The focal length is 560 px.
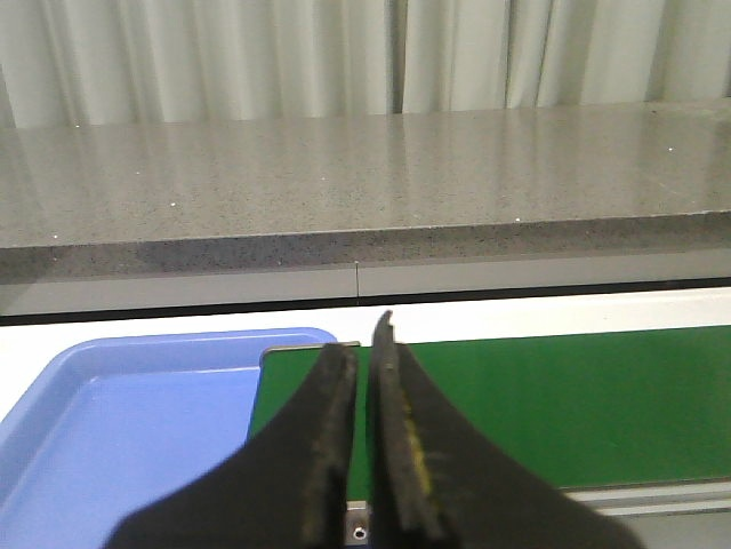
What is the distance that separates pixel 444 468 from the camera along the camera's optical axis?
0.226 ft

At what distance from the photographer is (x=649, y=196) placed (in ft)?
2.176

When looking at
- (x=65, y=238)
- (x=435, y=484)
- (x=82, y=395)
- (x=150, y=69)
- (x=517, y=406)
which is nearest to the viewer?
(x=435, y=484)

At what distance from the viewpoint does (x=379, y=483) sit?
85 millimetres

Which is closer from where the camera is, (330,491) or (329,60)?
(330,491)

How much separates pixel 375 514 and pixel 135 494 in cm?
37.9

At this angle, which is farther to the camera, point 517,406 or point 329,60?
point 329,60

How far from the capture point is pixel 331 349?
0.110m

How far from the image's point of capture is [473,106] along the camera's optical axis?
3.672 ft

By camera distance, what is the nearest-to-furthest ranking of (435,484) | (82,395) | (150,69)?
(435,484), (82,395), (150,69)

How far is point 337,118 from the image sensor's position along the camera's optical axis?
1.121 metres

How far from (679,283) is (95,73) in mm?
1030

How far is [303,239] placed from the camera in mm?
599

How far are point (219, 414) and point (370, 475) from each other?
15.77 inches

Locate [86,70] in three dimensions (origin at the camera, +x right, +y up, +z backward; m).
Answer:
(-0.521, 0.332, -1.050)

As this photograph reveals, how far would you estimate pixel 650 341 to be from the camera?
43.5 cm

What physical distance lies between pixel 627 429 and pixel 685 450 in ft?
0.107

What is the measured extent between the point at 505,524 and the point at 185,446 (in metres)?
0.437

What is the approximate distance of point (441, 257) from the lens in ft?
2.029

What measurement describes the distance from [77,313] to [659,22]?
1086 mm

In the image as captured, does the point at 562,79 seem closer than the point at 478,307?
No

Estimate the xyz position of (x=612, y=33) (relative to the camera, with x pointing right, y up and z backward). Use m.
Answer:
(0.476, 0.416, -1.093)

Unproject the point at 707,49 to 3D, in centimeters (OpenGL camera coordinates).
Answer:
(66.3, 38.7, -109.6)
